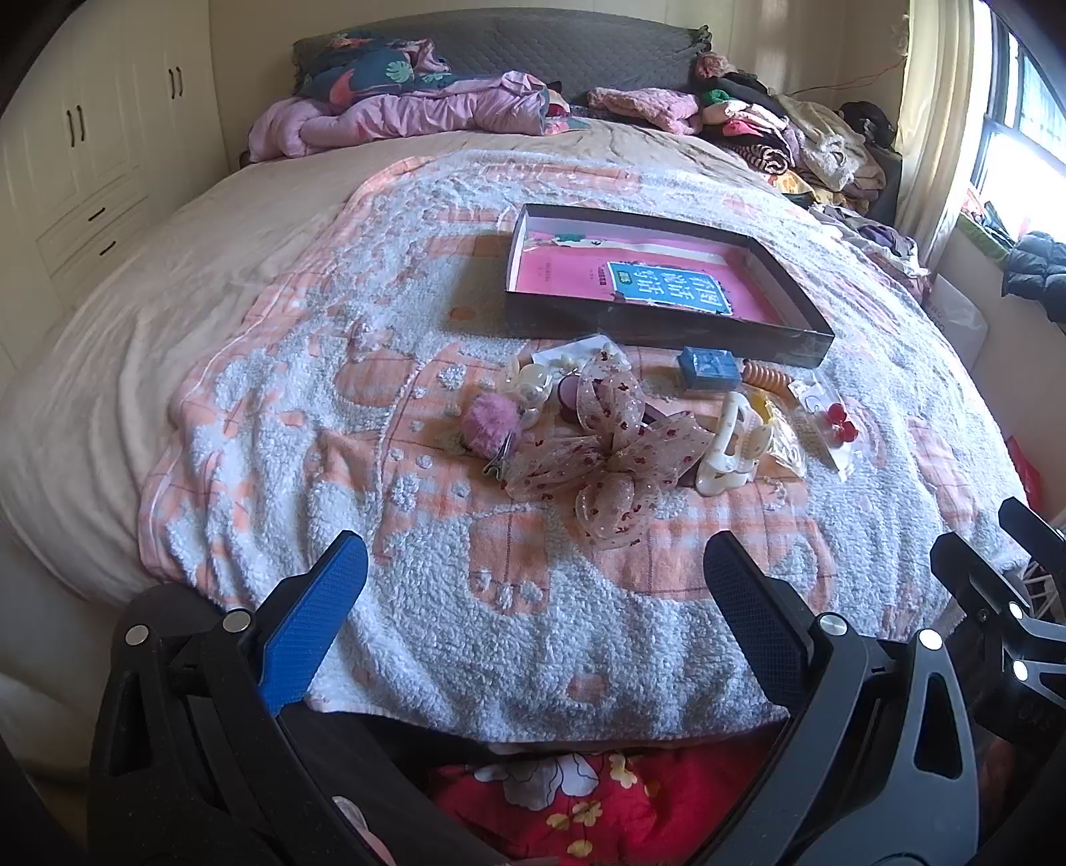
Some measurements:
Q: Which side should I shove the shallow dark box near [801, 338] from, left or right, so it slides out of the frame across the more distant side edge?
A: right
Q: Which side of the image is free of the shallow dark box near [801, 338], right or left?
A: left
